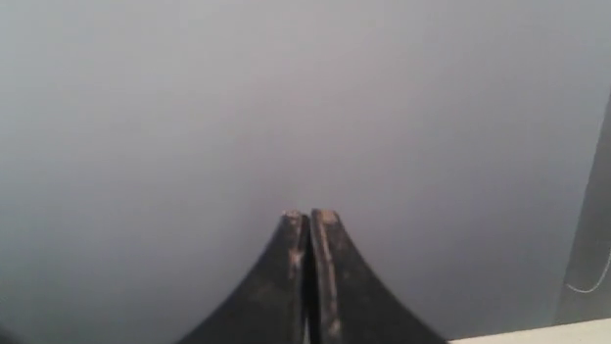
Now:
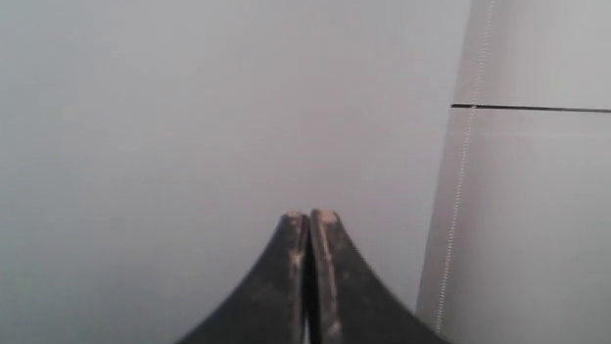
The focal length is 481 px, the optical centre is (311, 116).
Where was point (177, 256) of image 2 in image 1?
[301, 92]
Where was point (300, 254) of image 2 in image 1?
on the gripper
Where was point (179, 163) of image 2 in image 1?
out of view
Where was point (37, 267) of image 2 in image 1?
[160, 118]
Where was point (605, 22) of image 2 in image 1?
out of view
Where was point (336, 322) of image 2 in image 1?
on the gripper
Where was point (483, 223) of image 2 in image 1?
out of view
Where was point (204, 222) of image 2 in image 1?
[324, 51]
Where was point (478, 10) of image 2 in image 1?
out of view
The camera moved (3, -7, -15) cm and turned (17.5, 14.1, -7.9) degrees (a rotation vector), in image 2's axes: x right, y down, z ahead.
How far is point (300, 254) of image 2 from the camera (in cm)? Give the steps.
Same point in image 1: it moves with the camera, so can't triangulate
Depth by eye ≈ 9.4 cm
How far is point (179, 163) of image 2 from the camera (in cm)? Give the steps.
Same point in image 1: out of view, so can't triangulate
Depth by eye ≈ 72.8 cm
